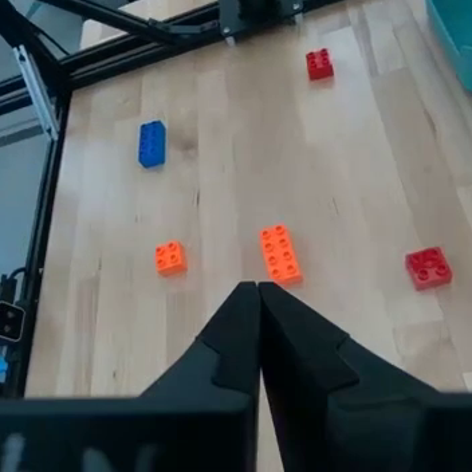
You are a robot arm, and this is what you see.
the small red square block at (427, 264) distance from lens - 41.1 centimeters
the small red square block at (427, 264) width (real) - 3.5 centimeters
